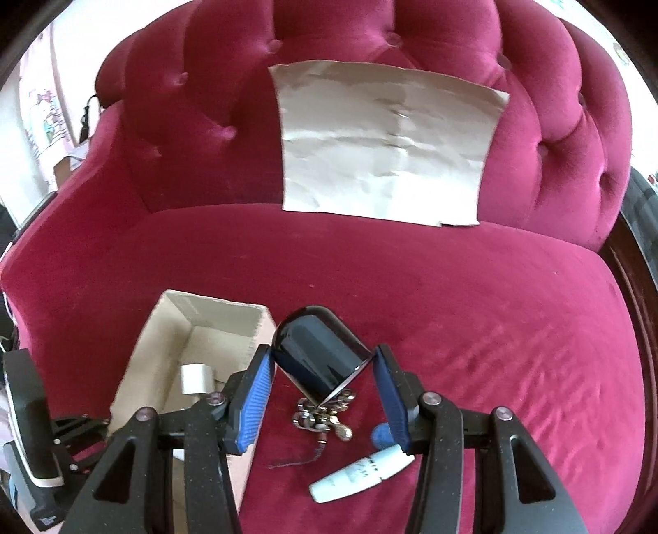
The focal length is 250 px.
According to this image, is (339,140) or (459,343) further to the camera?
(339,140)

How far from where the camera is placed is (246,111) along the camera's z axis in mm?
318

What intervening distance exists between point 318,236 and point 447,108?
0.253 metres

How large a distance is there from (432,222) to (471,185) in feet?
0.298

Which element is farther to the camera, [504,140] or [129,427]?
[504,140]

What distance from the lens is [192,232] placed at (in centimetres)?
38.3

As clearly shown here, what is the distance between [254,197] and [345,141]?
0.191 meters

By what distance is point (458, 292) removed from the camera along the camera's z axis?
0.877ft

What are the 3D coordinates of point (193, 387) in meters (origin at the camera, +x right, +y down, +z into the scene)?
(-0.121, 0.094, 0.198)

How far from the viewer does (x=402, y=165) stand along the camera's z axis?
32.5 cm

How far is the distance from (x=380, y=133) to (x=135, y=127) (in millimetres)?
501

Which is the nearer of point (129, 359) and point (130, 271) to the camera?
point (129, 359)

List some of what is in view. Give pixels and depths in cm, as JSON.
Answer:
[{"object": "glossy black case", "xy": [315, 359], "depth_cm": 10.0}, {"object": "white tube", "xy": [360, 474], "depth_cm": 15.6}]

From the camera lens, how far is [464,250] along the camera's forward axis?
1.002 feet

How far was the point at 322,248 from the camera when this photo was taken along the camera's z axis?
32.8 centimetres

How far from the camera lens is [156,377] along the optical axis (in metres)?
0.202

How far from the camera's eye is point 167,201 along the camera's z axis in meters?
0.458

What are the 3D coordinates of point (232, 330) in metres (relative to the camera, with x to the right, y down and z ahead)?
(-0.097, 0.048, 0.250)
